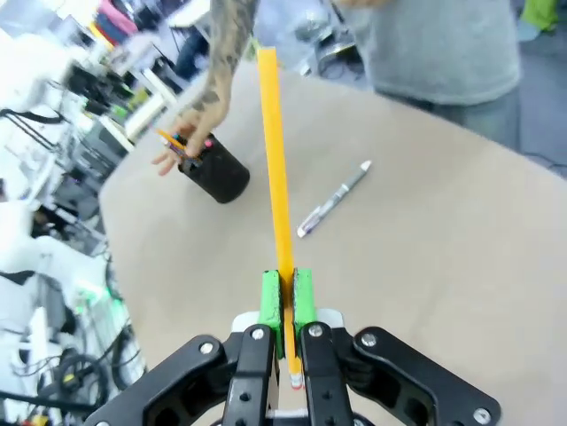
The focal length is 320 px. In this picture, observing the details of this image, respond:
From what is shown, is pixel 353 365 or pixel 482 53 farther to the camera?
pixel 482 53

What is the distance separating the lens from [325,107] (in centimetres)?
54.6

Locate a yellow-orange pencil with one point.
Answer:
[275,160]

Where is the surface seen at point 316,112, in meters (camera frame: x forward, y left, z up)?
(0.552, -0.058, 0.194)

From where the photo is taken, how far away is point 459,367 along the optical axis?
263mm

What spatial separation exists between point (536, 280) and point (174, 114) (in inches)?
36.94

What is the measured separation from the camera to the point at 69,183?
2472 mm

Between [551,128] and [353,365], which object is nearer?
[353,365]

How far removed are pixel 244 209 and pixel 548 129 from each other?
1523 millimetres

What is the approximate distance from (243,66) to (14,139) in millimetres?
2690

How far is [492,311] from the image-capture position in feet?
0.890

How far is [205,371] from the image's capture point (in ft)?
0.284

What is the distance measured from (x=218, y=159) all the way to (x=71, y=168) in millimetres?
2258

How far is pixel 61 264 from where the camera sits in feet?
2.505

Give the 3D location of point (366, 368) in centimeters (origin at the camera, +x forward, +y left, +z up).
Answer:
(9.0, -2.5, -4.5)

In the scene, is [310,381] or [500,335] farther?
[500,335]

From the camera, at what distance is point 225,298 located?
45.4 cm

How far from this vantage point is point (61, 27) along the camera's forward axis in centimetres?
300.2
